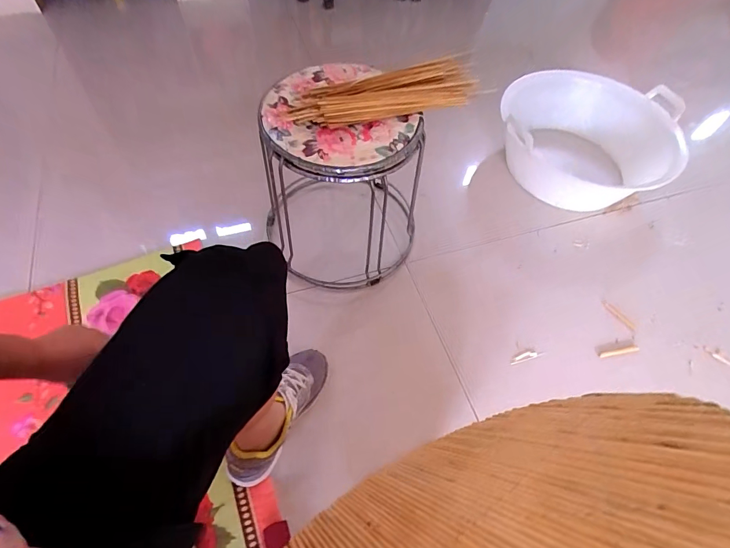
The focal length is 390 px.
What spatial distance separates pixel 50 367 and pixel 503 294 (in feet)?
2.853

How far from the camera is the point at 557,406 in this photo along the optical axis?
0.611m

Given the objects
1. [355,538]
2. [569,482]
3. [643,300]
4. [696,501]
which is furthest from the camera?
[643,300]

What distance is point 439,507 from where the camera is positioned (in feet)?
1.578

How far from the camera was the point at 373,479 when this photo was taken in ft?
2.108

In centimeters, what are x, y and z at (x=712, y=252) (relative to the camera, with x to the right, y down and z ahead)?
(93.7, -5.9, 105.8)

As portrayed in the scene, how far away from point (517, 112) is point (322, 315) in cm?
82.9

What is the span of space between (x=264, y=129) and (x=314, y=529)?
2.063 feet

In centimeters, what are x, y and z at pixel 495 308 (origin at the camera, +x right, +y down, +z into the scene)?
(31.1, 8.2, 93.4)

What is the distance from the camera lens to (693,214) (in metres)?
1.137

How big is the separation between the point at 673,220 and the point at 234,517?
129.5cm

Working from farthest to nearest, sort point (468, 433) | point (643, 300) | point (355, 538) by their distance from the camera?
point (643, 300)
point (468, 433)
point (355, 538)

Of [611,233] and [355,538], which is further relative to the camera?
[611,233]

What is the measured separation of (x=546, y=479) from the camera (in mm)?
438

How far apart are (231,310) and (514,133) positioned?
0.929 meters

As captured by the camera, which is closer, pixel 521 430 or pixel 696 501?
pixel 696 501

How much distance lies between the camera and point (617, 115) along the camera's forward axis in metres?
1.134

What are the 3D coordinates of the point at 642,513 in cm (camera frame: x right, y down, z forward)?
(23.2, 20.0, 32.9)

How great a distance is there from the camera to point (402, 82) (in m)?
0.707

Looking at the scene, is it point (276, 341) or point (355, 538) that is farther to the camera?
point (355, 538)

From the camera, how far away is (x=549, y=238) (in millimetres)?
1010

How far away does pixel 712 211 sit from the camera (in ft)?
3.773

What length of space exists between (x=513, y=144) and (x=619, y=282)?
0.448 metres
